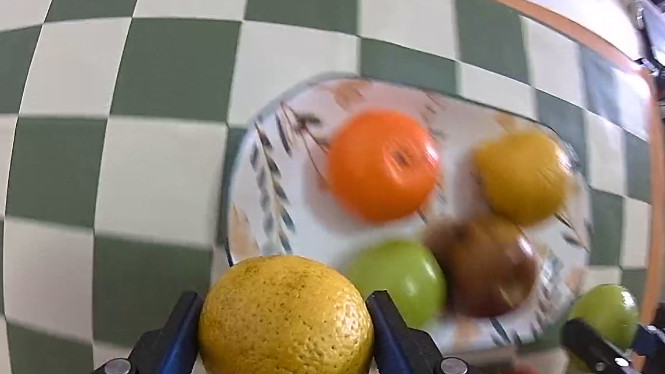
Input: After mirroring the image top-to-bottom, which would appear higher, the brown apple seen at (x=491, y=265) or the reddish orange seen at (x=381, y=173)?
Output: the brown apple
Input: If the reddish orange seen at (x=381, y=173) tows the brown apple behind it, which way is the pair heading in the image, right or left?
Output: left
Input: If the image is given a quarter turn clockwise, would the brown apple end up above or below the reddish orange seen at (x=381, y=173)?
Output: below
